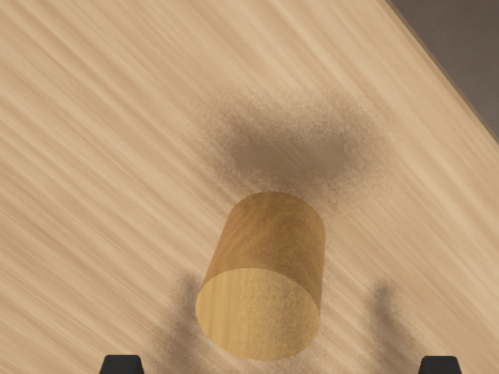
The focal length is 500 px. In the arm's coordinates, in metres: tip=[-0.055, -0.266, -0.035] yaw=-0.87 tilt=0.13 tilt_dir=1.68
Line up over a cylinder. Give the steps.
Cylinder: pixel (265, 279)
Going straight down, the gripper lands at: (293, 285)
Error right in the image: about -0.009 m
Error up in the image: about 0.002 m
Image right, in the arm's axes = (cos(yaw), sin(yaw)) = (cos(-0.87), sin(-0.87)) = (0.645, -0.764)
Image up, in the arm's axes = (-sin(yaw), cos(yaw)) = (0.764, 0.645)
Move = error right * image right + error up * image up = -0.009 * (0.645, -0.764) + 0.002 * (0.764, 0.645) = (-0.004, 0.008) m
Target = tip + move = (-0.055, -0.266) + (-0.004, 0.008) = (-0.059, -0.258) m
Length of the move = sqrt((-0.004)^2 + 0.008^2) = 0.009 m
Already lined up (within 0.02 m)? 0.009 < 0.02, so yes
